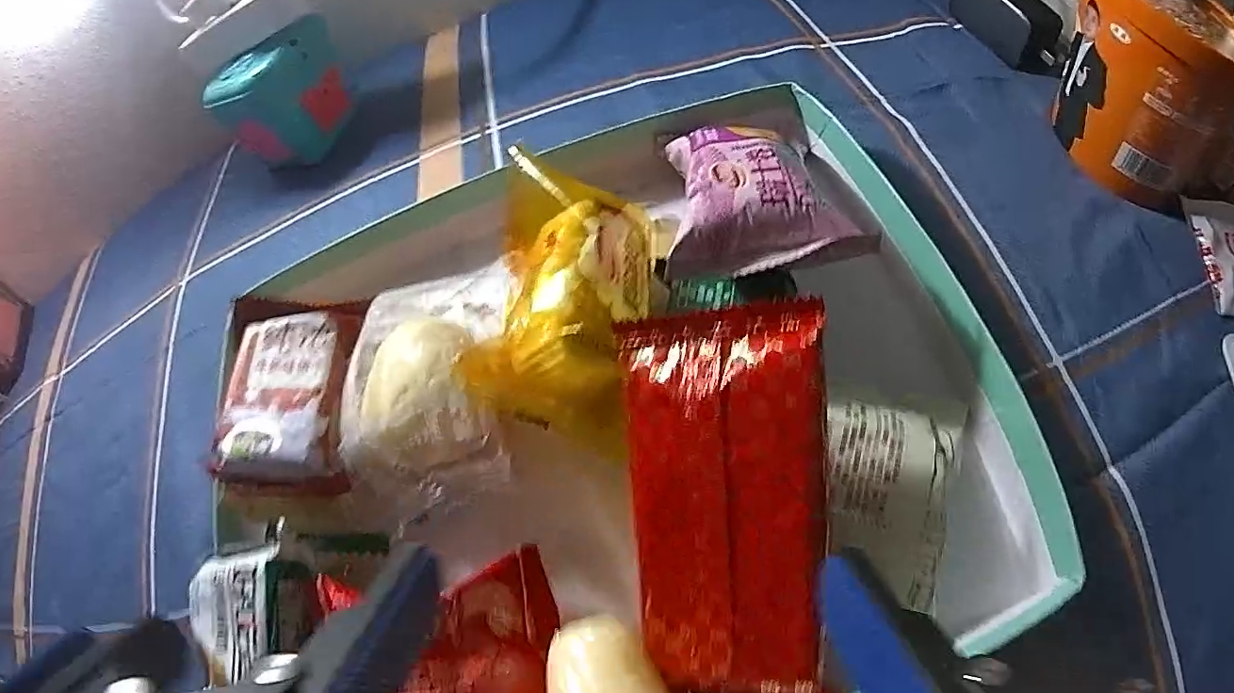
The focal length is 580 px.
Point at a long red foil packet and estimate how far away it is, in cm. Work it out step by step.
Location: (724, 484)
Edge pixels: (633, 520), (825, 504)
Span in pixels = √((825 - 633)² + (520 - 504)²) = 193 px
True span ≈ 5.3 cm
Distance = focal length · true span / span in pixels = 580 · 5.3 / 193 = 15.9 cm
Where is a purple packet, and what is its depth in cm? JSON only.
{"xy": [757, 192], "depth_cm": 17.1}
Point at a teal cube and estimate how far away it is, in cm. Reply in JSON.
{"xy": [282, 93], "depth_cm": 27.3}
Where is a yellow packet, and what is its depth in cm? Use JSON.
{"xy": [569, 305], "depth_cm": 17.5}
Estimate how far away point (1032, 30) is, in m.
0.226
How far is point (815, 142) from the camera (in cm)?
23.2
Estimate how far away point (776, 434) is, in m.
0.147
